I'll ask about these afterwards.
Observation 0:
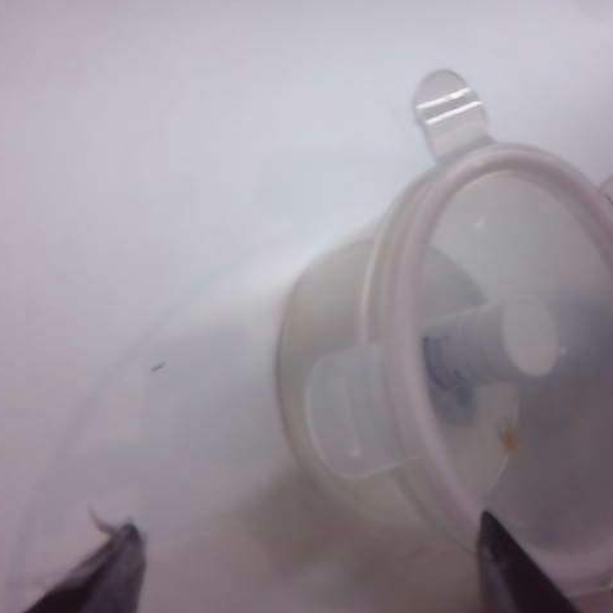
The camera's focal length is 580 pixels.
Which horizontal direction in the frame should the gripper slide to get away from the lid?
left

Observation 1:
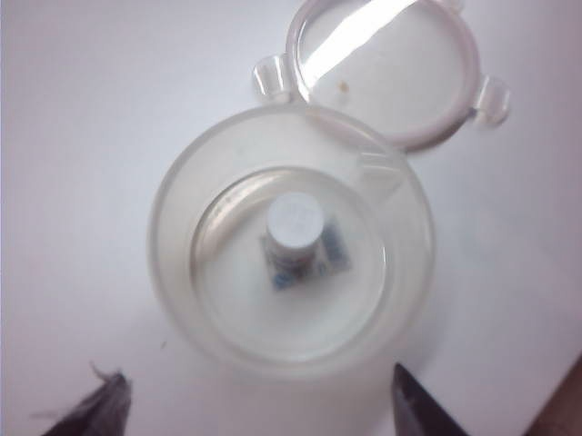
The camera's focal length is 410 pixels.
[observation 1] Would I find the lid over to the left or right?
right

